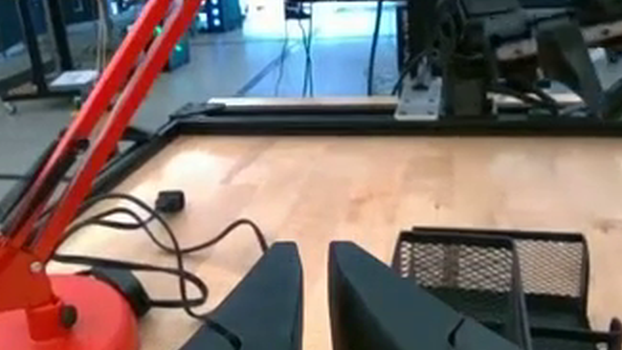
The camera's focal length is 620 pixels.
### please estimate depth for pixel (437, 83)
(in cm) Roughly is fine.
About 82 centimetres from the camera.

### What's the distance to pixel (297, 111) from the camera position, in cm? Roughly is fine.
Depth: 82 centimetres.

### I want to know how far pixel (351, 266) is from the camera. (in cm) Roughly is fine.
Depth: 9 centimetres.

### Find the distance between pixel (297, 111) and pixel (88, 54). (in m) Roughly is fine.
approx 4.35 metres

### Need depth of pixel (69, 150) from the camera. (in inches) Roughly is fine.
14 inches from the camera.

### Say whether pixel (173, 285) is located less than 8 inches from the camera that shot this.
no

